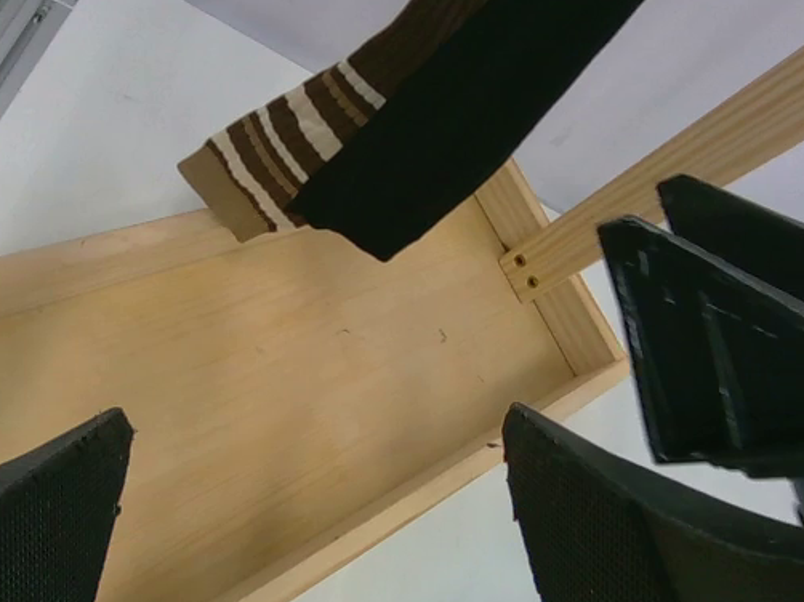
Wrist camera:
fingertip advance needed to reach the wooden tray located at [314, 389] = 7.0 inches
